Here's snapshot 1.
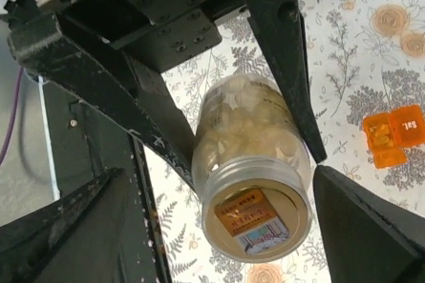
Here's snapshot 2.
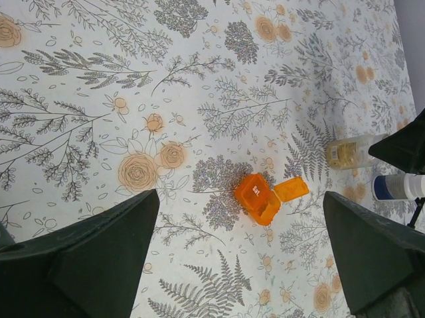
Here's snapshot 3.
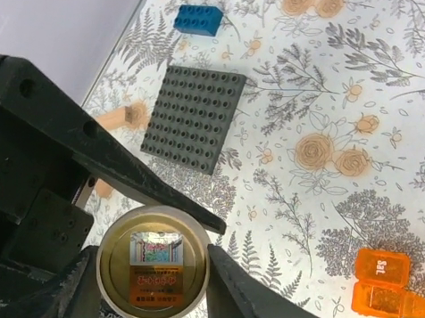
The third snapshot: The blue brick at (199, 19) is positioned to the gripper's right.
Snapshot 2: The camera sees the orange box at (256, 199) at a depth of 0.34 m.
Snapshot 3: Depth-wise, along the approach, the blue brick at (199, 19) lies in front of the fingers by 0.43 m.
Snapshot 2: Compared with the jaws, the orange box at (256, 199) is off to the right.
